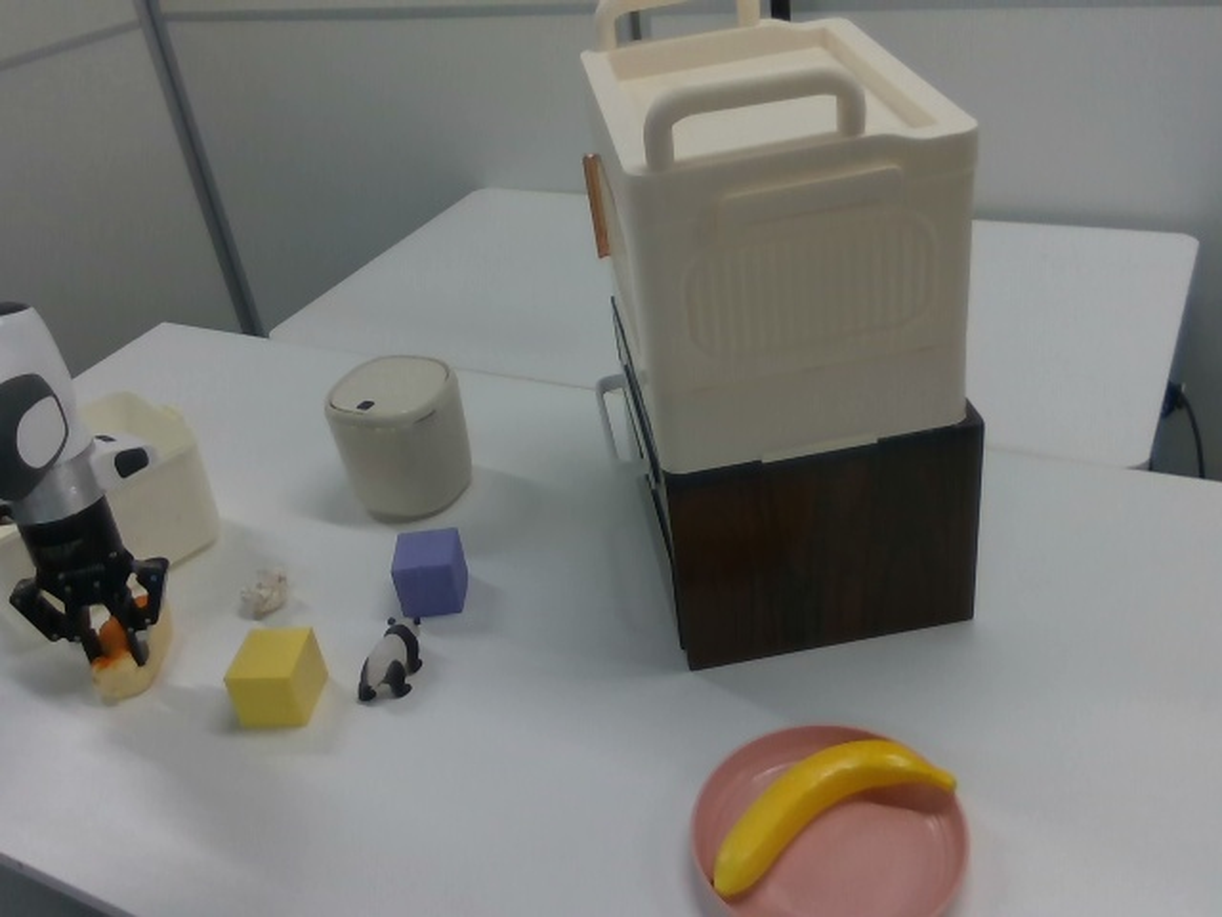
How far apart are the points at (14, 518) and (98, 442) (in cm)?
9.3
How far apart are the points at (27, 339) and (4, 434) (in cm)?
10.2
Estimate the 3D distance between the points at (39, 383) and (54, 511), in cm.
12.1
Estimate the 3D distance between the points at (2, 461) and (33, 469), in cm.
2.8
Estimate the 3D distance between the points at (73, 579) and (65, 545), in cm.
5.7
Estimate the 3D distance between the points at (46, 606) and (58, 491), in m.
0.155
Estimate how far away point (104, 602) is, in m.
1.046
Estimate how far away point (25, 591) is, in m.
1.043
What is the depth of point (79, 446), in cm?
97.5
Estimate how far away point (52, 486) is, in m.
0.961
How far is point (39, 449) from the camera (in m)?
0.886
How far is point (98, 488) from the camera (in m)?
0.998
